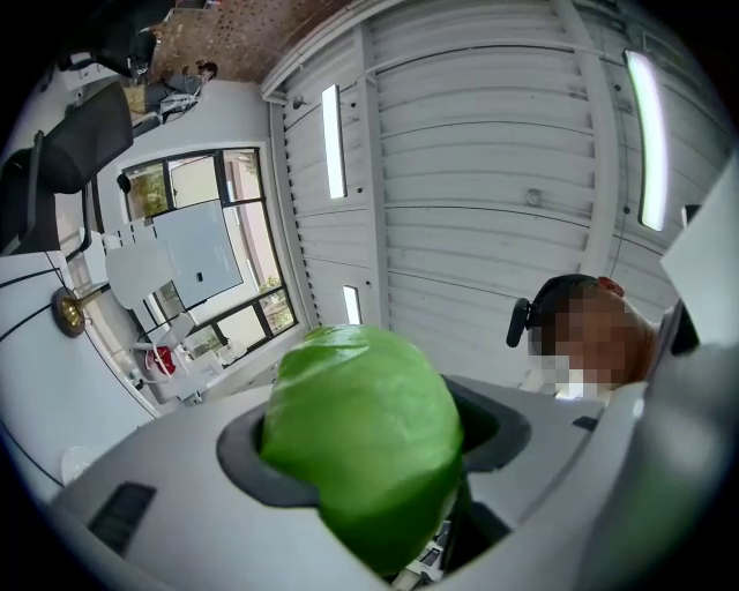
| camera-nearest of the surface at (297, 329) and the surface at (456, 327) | The surface at (456, 327) |
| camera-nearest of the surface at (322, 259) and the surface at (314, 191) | The surface at (314, 191) |
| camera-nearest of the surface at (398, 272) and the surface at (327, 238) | The surface at (398, 272) |
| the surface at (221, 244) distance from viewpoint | 1.78m |
